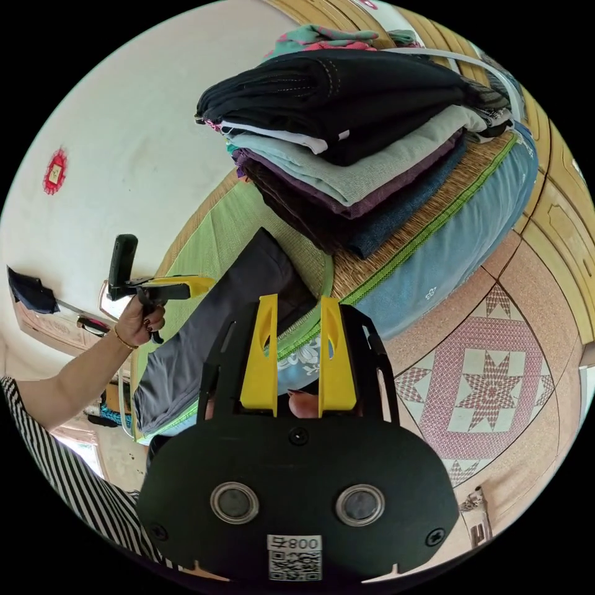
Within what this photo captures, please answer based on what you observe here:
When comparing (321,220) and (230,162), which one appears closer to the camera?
(321,220)

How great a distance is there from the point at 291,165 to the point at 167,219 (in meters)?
1.082

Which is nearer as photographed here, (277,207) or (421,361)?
(277,207)

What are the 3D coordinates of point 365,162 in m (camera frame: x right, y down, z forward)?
(0.061, -0.131, 0.126)

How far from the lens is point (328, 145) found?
12.0cm

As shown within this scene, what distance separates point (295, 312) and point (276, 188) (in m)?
0.204

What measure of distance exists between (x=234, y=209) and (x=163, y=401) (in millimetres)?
727

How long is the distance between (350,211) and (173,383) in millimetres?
601

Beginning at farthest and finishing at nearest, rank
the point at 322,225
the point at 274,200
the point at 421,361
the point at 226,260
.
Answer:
the point at 421,361
the point at 226,260
the point at 274,200
the point at 322,225

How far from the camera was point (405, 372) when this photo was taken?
2.161 feet

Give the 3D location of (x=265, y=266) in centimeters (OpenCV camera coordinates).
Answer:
(-6.6, -6.6, 31.6)

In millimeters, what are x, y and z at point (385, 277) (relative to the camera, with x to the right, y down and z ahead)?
(110, -31, 210)

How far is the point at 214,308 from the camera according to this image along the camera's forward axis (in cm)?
36.2

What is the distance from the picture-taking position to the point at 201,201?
86.6 cm

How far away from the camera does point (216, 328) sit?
341mm

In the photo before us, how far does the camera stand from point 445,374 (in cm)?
55.8

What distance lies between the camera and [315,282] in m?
0.262

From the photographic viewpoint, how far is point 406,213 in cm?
19.1

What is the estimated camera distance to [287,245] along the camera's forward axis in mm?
328

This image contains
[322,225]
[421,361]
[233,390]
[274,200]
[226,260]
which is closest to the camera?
[233,390]

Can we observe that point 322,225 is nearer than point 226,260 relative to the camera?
Yes

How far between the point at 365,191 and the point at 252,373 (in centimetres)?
16.6

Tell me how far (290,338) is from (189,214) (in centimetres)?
111.8
